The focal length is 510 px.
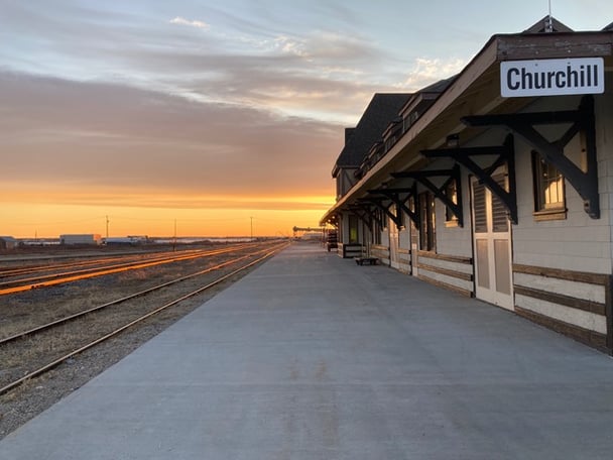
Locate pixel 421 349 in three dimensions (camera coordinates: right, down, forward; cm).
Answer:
(151, 157, 664)

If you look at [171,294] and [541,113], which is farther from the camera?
[171,294]

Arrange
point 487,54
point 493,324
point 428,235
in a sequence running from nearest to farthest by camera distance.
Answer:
1. point 487,54
2. point 493,324
3. point 428,235

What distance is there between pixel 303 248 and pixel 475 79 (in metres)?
53.2

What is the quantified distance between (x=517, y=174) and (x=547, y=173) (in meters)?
1.01

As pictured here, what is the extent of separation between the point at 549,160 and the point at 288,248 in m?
56.0

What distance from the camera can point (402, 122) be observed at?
18375 mm

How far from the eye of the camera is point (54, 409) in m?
4.74

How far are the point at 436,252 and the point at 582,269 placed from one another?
300 inches

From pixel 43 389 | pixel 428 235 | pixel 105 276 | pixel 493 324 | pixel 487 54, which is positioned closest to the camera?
pixel 487 54

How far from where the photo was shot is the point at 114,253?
203 ft

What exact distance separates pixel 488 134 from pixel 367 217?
1965 centimetres

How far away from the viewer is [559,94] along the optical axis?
14.9ft

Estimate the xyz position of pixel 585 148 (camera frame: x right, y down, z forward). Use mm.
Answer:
(3465, -1009, 6293)

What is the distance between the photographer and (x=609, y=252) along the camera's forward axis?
596cm

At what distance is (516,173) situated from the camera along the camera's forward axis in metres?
8.77

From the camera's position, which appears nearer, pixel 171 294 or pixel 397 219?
pixel 171 294

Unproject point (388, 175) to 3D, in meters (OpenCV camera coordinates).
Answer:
(2.16, -1.44, 13.31)

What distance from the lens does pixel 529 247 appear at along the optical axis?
8219 millimetres

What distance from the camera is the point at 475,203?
36.2 ft

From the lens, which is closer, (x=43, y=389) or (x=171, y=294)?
(x=43, y=389)

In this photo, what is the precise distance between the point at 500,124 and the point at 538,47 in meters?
1.93

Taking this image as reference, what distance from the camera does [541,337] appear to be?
703cm
